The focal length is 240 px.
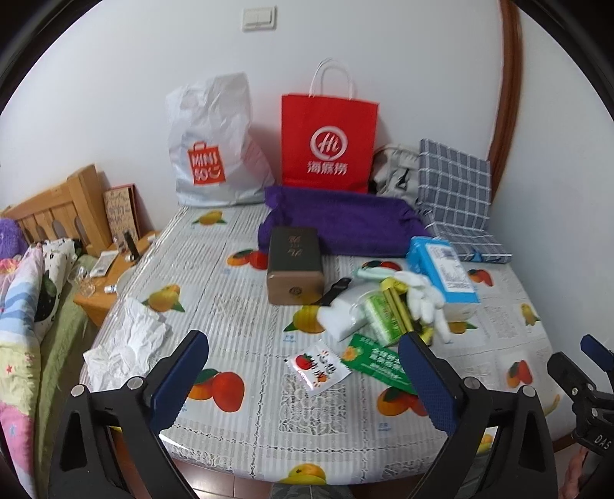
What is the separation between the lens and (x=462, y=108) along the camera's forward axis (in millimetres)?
493

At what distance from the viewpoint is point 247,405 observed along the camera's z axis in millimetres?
240

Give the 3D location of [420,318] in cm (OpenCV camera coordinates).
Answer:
(15.5, 6.8, 28.2)

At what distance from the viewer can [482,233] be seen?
1.733 ft

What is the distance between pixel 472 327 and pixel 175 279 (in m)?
0.537

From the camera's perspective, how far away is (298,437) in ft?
0.709

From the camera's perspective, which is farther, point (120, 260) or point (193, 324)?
point (120, 260)

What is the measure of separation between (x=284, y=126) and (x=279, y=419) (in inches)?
22.27

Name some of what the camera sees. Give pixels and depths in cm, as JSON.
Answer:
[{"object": "white glove", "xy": [422, 303], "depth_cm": 28.9}, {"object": "blue tissue pack", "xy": [441, 269], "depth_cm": 34.8}, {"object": "yellow pouch", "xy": [399, 303], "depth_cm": 27.9}]

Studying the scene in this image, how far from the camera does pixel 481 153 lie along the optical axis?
0.584m

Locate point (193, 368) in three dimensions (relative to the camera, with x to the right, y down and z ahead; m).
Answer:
(-0.048, 0.044, 0.089)

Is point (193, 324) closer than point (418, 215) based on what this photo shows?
Yes

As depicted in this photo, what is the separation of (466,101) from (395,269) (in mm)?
632

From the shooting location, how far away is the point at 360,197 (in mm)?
575

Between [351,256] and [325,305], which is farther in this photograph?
[351,256]

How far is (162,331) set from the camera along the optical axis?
0.953 feet

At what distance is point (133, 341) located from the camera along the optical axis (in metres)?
0.272

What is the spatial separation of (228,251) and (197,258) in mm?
63
